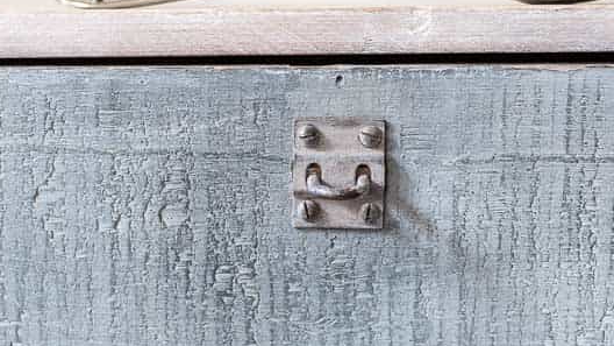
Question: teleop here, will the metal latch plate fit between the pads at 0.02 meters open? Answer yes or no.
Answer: No.

